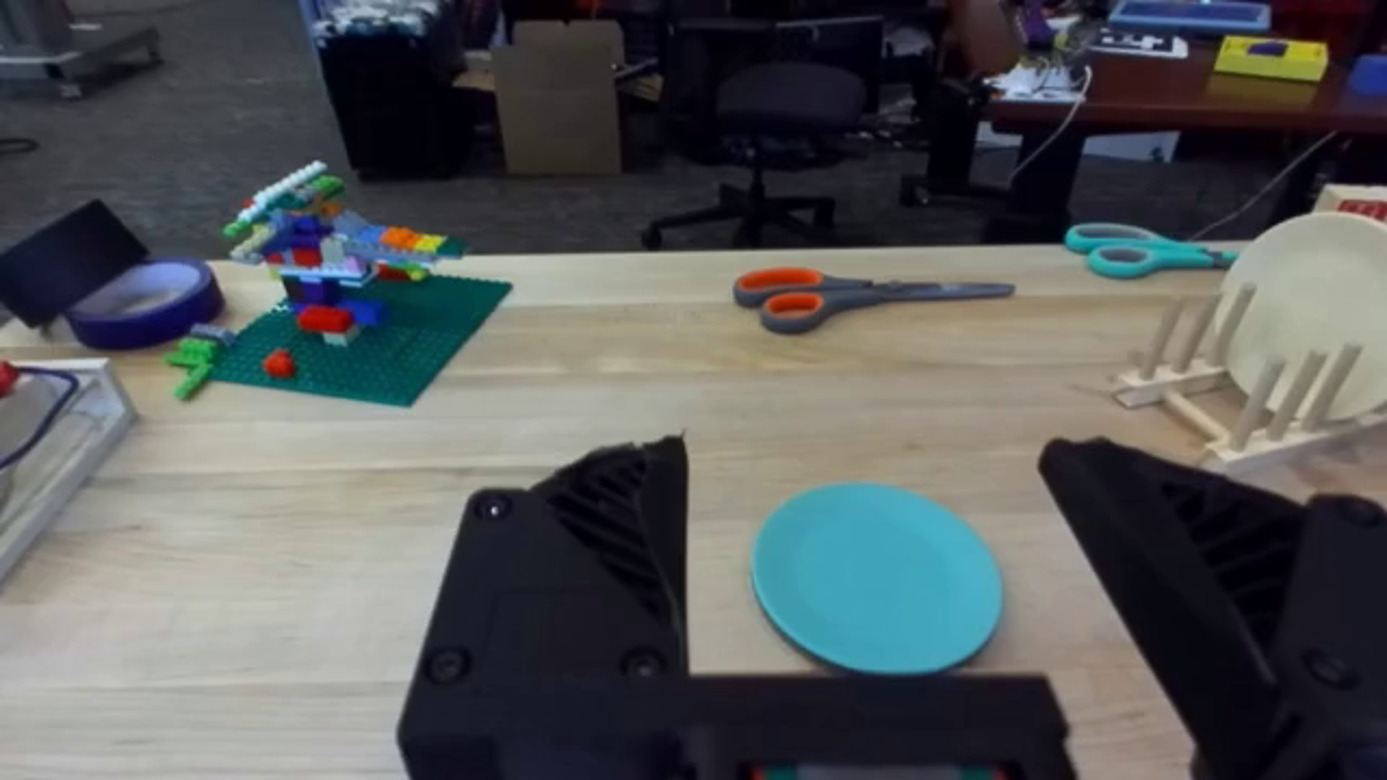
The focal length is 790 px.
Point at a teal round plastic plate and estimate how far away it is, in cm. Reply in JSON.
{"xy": [874, 570], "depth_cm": 37.2}
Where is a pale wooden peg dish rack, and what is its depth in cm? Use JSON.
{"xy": [1249, 445], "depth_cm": 43.0}
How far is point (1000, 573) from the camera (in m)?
0.38
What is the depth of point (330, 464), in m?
0.45
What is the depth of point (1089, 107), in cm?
131.8
